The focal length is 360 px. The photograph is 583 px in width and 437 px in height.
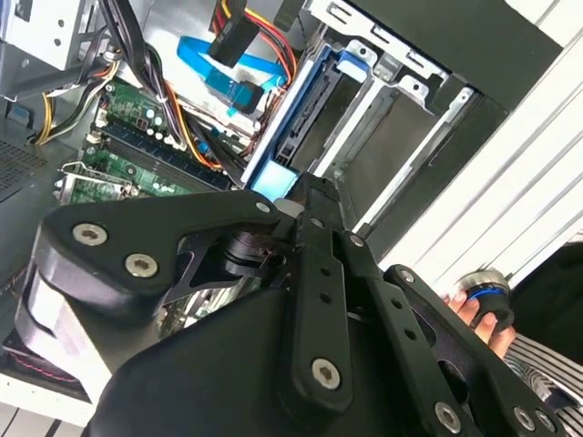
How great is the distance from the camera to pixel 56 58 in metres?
0.19

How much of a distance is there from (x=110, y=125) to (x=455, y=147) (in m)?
0.30

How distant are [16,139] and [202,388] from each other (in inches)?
15.67

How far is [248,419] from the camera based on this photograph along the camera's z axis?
60 millimetres

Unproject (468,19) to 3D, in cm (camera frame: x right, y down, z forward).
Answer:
(8.5, -9.3, 17.0)

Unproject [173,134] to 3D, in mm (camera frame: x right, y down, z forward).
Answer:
(-103, -72, 317)

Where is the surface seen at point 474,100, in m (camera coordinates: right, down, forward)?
(0.098, -0.061, 0.191)

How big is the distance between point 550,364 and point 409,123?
593mm

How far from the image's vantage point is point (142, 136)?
0.36 m

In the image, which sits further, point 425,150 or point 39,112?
point 39,112

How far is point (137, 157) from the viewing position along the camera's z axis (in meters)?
0.37

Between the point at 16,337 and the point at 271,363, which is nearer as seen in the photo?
the point at 271,363

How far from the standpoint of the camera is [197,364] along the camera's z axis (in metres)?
0.06

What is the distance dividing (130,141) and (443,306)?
318 millimetres

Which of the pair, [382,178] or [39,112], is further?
[39,112]

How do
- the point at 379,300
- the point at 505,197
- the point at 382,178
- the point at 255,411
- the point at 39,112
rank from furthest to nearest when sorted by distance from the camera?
the point at 505,197
the point at 39,112
the point at 382,178
the point at 379,300
the point at 255,411

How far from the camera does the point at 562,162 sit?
382 millimetres

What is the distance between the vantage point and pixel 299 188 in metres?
0.17

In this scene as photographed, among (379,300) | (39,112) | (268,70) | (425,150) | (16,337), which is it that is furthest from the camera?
(39,112)

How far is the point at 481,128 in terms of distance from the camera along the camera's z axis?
195 millimetres

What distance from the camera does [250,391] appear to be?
0.06 m

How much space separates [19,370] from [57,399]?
0.139 feet

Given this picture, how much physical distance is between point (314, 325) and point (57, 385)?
36.0 cm
